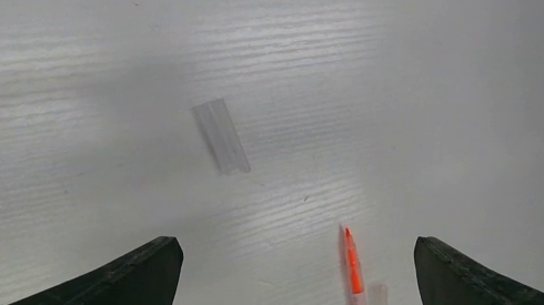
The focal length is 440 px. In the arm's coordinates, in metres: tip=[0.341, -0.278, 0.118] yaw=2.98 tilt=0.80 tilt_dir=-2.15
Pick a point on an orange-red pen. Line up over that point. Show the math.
Orange-red pen: pixel (360, 303)
Where the gripper would land: (231, 197)
Gap right in the image ≈ 0.084 m
Gap up in the image ≈ -0.080 m
Image right, in the arm's axes = (cos(yaw), sin(yaw)) = (cos(2.98), sin(2.98)) = (-0.987, 0.161)
Image up, in the arm's axes = (-sin(yaw), cos(yaw)) = (-0.161, -0.987)
Move = gap right × image right + gap up × image up = 0.084 × (-0.987, 0.161) + (-0.080) × (-0.161, -0.987) = (-0.070, 0.092) m
New position = tip + move = (0.341, -0.278) + (-0.070, 0.092) = (0.271, -0.186) m
Length of the move = √((-0.070)² + 0.092²) = 0.116 m
Lined up to begin with (within 0.02 m)? 0.116 ≥ 0.02, so no
